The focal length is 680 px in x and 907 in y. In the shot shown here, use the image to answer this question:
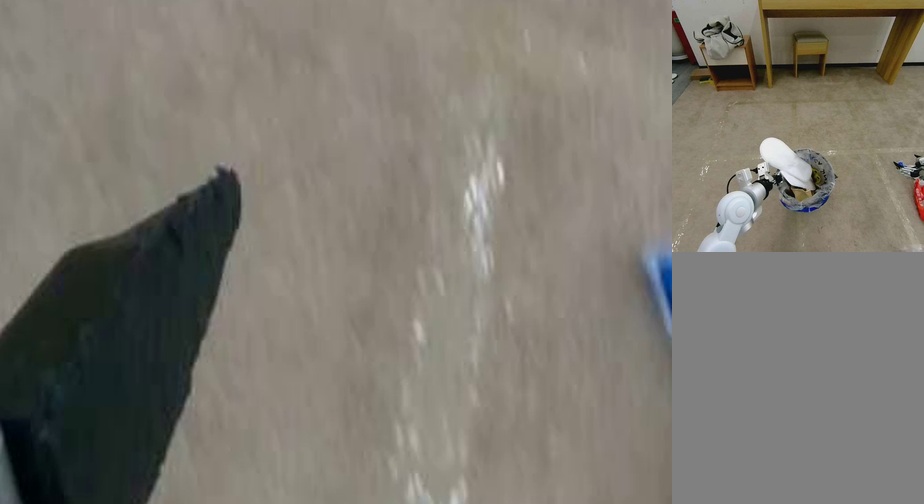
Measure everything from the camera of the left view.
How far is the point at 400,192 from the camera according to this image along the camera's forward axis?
15.89 inches

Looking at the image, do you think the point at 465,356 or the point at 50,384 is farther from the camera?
the point at 465,356

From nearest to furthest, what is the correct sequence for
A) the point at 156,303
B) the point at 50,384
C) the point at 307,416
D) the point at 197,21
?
the point at 50,384, the point at 156,303, the point at 307,416, the point at 197,21

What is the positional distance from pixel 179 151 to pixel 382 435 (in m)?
0.166

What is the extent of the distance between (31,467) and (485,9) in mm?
423

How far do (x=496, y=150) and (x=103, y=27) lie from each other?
0.242 m

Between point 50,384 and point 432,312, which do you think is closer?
point 50,384

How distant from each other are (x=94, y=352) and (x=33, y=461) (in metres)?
0.012

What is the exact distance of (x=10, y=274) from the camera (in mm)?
375

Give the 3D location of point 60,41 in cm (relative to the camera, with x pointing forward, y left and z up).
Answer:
(42.1, 15.6, 9.2)

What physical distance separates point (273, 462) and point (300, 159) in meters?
0.132

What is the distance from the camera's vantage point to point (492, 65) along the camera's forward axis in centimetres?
43.8

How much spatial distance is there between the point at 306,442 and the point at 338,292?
63mm

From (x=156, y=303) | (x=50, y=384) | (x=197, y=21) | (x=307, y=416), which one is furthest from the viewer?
(x=197, y=21)

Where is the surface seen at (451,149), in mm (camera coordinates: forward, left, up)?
(416, -72, 48)

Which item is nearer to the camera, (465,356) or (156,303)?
(156,303)

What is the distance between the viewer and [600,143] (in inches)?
16.68

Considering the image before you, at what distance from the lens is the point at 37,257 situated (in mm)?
379

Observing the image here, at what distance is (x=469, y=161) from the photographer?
0.414 m

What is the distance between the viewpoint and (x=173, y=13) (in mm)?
433

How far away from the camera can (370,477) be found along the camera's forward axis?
1.157ft

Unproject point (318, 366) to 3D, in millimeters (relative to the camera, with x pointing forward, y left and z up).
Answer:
(368, 7, -45)

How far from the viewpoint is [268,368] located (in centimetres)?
36.7
